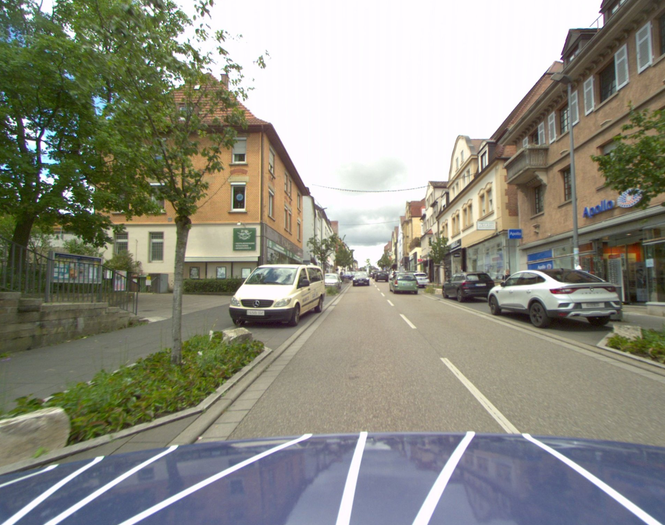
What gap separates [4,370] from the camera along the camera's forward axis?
5930mm

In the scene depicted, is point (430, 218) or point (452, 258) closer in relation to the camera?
point (452, 258)

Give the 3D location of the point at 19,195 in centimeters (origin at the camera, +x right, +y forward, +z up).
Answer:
(-1010, 1155, 215)

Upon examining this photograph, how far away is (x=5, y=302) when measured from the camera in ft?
20.7

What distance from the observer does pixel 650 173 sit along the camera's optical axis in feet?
17.5

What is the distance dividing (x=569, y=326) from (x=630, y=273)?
8.48 meters

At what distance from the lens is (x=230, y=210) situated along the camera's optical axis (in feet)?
71.0

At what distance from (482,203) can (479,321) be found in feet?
53.4

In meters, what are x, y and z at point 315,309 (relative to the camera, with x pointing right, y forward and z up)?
(-0.56, 11.91, -1.79)

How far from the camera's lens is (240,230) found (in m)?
21.4

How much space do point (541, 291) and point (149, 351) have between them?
940 centimetres

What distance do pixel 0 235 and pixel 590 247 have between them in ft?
105

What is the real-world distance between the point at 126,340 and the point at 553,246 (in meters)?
16.9

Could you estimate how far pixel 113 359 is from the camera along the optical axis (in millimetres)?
6456

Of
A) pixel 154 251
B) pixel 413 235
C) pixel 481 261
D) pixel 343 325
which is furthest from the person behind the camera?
pixel 413 235

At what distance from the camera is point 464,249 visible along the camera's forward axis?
28.2 m

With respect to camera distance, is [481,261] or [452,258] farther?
[452,258]

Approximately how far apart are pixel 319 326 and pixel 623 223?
1087 cm

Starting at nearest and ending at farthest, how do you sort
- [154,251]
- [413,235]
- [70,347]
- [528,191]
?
[70,347] → [528,191] → [154,251] → [413,235]

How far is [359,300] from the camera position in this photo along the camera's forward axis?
18.3 m

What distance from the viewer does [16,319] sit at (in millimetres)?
6451

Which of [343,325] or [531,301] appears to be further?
[343,325]

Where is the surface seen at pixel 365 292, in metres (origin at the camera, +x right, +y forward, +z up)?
(2.81, 25.20, -2.41)
